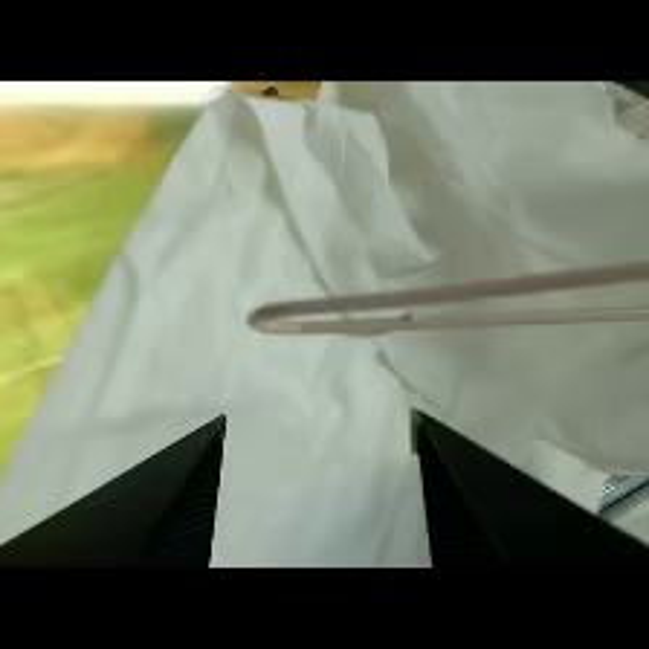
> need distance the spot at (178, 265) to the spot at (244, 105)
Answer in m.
My estimate is 0.087 m.
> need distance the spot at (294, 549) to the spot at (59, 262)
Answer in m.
My estimate is 0.179 m.
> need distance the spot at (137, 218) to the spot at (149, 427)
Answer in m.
My estimate is 0.093 m.
